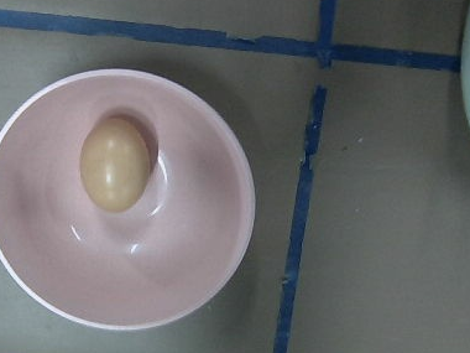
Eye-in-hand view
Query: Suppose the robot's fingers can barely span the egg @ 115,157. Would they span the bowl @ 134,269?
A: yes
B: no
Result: B
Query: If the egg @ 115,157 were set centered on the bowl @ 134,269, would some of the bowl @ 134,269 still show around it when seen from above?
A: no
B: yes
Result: B
